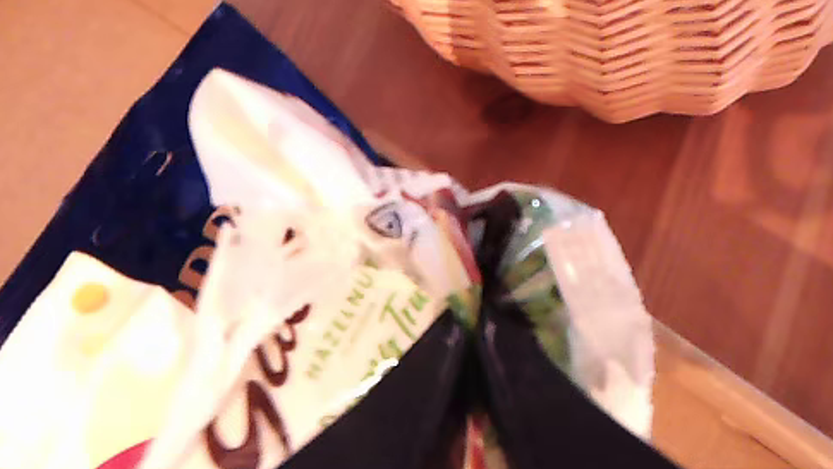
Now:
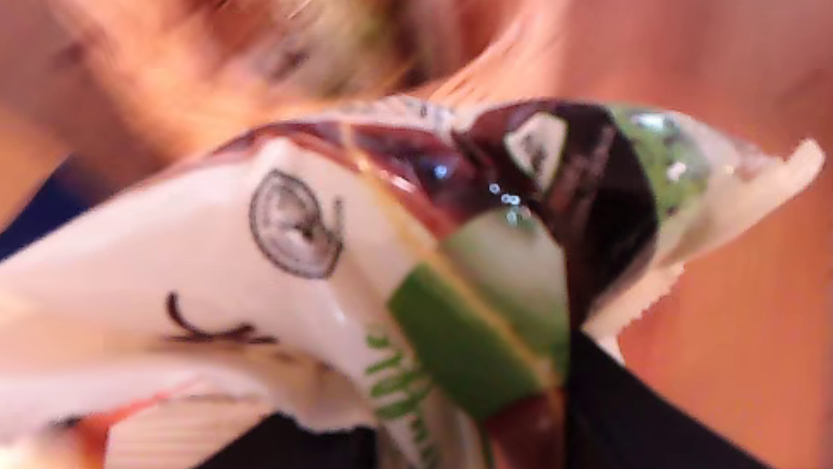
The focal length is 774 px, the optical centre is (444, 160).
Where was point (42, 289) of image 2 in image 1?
moved
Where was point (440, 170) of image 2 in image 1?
moved
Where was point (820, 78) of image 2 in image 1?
out of view
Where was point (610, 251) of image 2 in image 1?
moved
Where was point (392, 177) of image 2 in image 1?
moved
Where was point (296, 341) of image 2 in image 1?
moved
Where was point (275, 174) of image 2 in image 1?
moved
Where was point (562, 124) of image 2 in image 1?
moved
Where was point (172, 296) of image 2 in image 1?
moved
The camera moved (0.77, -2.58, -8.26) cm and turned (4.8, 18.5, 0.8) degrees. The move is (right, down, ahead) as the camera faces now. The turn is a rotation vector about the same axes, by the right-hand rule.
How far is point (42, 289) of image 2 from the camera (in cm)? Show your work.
Match in image 1: it moved, so can't triangulate
Estimated depth: about 9.0 cm
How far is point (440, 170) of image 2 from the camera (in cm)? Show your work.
Match in image 1: it moved, so can't triangulate
Estimated depth: about 9.1 cm
